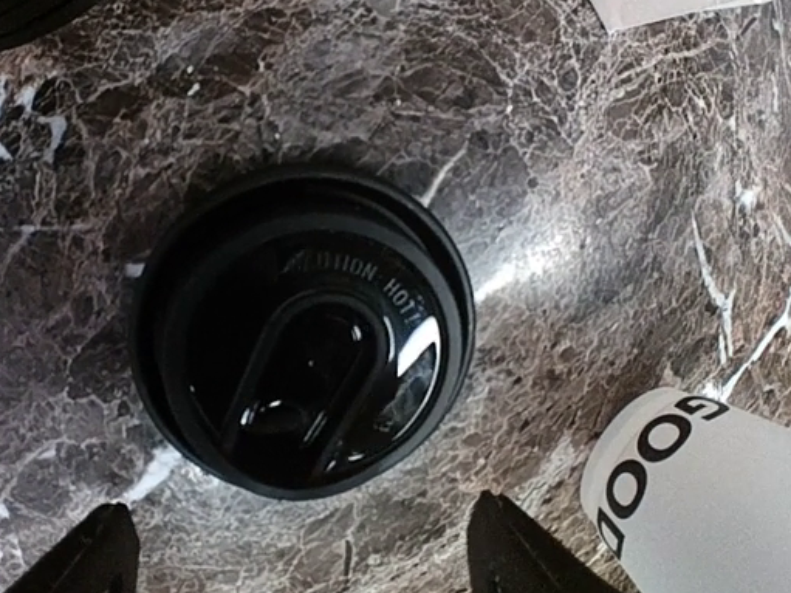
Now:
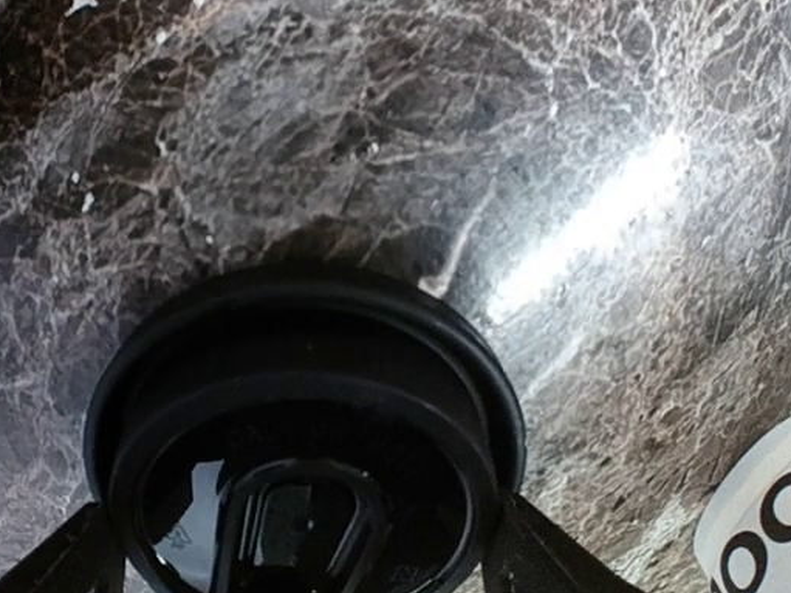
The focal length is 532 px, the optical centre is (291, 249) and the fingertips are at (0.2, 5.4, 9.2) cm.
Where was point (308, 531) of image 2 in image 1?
[309, 370]
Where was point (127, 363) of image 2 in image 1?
[199, 214]
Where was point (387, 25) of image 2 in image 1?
[421, 30]
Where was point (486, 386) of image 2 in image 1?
[449, 275]
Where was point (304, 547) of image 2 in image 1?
[304, 387]
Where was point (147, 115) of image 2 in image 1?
[256, 41]
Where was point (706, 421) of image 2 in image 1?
[593, 368]
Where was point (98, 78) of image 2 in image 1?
[228, 7]
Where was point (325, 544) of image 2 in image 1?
[329, 379]
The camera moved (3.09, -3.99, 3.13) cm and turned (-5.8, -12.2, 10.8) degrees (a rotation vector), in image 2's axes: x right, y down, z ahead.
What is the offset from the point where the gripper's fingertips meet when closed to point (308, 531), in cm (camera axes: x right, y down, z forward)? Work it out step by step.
Match in image 1: (309, 370)
Lens distortion: too large to triangulate
Depth by eye ≈ 8.2 cm
Right of the camera ≈ 0.3 cm
Down from the camera ≈ 4.8 cm
From the fingertips = (right, down, depth) − fingertips = (0.3, 4.8, 8.2) − (0.2, 5.4, 9.2) = (0.1, -0.6, -1.0) cm
Between the fingers? maybe
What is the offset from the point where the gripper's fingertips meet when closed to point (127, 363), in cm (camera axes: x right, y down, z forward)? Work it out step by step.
Match in image 1: (199, 214)
Lens distortion: small
With the camera's turn undone = (199, 214) rotated by (5.8, 12.2, -10.8) degrees = (302, 168)
Parallax in y = 168 − 363 = -195 px
Pixels from centre = 168 − 249 = -81 px
Depth = (focal length × move down − pixels from centre × move ahead) / parallax = (532 × (-3.99) − (-81) × 3.13) / (-195) = (-2122.68 − (-253.53)) / (-195) = -1869.15 / (-195) = 9.6 cm
Right of the camera ≈ -3.1 cm
Down from the camera ≈ 2.1 cm
From the fingertips = (right, down, depth) − fingertips = (-3.1, 2.1, 9.6) − (0.2, 5.4, 9.2) = (-3.3, -3.3, 0.4) cm
Between the fingers? no
